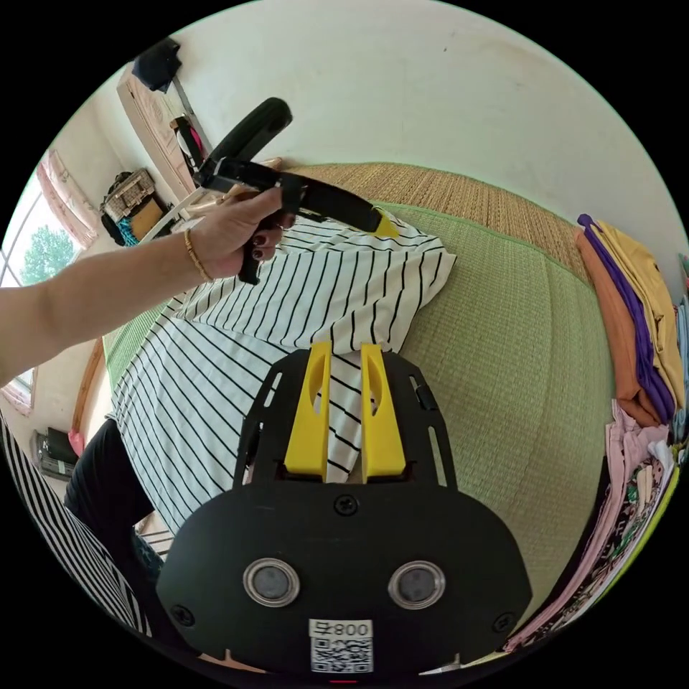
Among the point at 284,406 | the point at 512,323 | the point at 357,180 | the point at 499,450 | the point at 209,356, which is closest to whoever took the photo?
the point at 284,406

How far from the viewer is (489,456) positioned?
153mm

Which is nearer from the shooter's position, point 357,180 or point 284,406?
point 284,406

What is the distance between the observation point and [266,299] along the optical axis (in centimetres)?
28.6

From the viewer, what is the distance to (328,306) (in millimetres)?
256

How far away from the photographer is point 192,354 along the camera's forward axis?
278mm

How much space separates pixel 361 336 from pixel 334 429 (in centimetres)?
10.3

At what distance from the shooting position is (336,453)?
18.4 cm

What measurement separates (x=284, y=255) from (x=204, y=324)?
7.27 inches

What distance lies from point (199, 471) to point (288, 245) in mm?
392

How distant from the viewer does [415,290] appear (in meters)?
0.241

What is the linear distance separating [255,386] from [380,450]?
0.207 meters

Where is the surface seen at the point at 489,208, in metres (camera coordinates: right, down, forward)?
(0.303, -0.299, 0.303)

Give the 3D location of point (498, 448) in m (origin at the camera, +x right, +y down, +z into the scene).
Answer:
(0.150, 0.100, 0.153)

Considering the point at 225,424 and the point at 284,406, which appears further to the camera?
the point at 225,424

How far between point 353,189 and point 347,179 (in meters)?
0.083

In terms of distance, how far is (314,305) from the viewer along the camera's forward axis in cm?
26.1

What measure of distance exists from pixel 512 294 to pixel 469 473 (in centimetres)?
23.3

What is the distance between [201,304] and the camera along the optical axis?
1.037ft

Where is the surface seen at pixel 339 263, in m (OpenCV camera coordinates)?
(-0.012, -0.126, 0.281)

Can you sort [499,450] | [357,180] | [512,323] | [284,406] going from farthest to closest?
[357,180], [512,323], [499,450], [284,406]

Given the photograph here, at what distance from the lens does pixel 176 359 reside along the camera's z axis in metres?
0.284

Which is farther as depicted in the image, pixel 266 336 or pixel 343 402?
pixel 266 336
